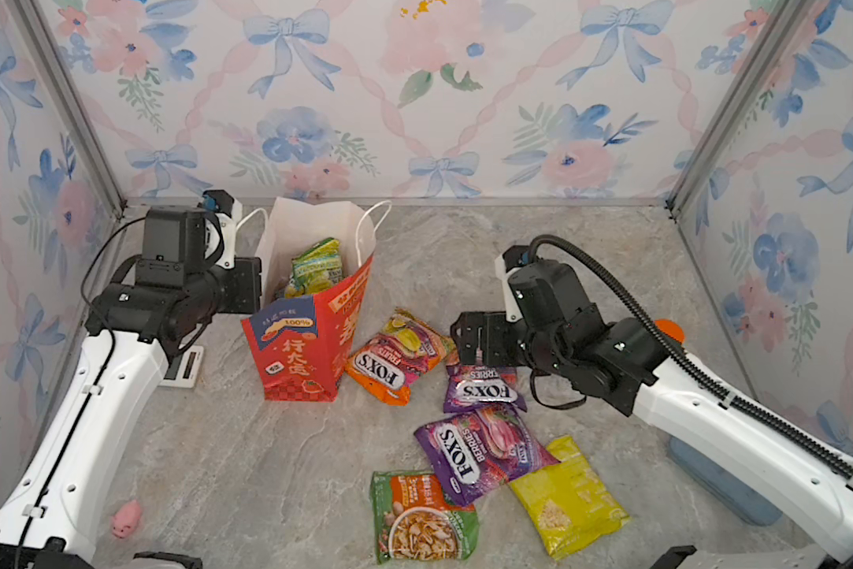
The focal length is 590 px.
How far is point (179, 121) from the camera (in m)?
1.115
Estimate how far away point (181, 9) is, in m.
0.953
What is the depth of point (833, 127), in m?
0.856
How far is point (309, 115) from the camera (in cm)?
111.0
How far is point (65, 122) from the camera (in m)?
1.066
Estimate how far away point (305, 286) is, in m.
0.903
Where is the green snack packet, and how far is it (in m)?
(318, 268), 0.916 m
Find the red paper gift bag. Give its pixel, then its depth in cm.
(317, 254), 90.9 cm
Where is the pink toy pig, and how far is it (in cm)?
(125, 520), 81.1 cm
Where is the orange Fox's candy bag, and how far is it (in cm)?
(387, 364), 94.9 cm
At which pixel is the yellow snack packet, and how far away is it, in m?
(572, 510), 0.822 m
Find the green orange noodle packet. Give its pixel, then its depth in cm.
(415, 522), 82.2 cm
